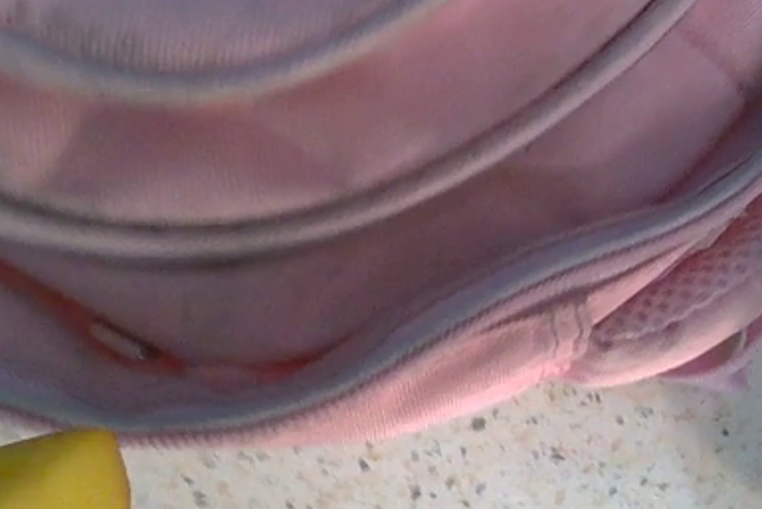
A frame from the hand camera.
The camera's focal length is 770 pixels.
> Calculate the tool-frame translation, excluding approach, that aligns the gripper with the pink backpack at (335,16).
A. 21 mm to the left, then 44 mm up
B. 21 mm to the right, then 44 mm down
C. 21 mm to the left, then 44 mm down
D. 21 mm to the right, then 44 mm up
A
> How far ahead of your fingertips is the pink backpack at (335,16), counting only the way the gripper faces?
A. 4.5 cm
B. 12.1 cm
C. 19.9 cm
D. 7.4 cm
A
